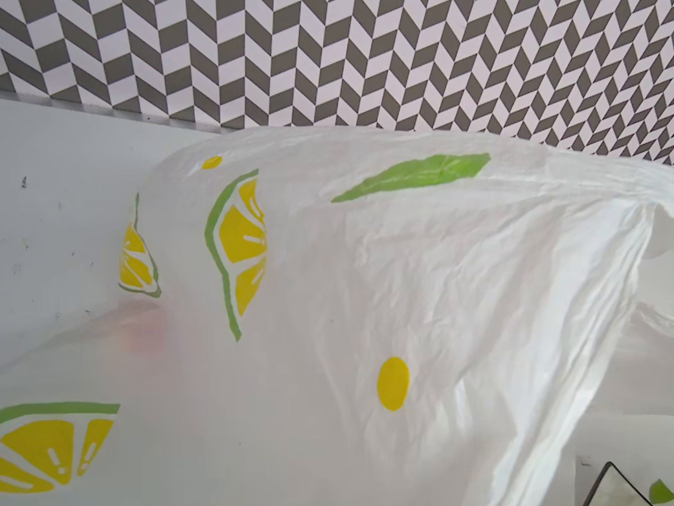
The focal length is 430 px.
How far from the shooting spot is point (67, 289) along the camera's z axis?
37.4 centimetres

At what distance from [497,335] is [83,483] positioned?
284mm

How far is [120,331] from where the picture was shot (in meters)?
0.351

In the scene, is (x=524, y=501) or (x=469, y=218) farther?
(x=469, y=218)

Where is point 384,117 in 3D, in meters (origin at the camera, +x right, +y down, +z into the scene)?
(0.068, -0.154, 0.576)

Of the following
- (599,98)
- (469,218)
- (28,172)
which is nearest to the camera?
(469,218)

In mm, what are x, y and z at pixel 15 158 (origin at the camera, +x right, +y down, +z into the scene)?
(-261, -67, 446)

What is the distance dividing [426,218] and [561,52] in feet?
1.787

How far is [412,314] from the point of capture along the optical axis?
0.116 meters

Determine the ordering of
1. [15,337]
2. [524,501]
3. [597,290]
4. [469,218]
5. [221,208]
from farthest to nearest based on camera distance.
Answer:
1. [15,337]
2. [221,208]
3. [469,218]
4. [597,290]
5. [524,501]

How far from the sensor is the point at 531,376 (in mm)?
86

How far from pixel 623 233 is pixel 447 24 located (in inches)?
18.75

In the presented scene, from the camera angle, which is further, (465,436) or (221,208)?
(221,208)

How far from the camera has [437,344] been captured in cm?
10.6

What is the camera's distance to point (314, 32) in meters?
0.505

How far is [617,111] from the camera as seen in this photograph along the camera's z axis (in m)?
0.618

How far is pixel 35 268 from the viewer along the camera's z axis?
0.382 m

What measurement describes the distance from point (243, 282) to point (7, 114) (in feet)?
1.297

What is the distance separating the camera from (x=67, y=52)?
49.3 cm

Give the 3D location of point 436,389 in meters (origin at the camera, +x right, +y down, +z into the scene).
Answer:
(0.025, 0.031, 0.100)

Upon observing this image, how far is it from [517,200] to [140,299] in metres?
0.330

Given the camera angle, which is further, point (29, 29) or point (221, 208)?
point (29, 29)

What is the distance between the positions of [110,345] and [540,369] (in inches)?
12.96
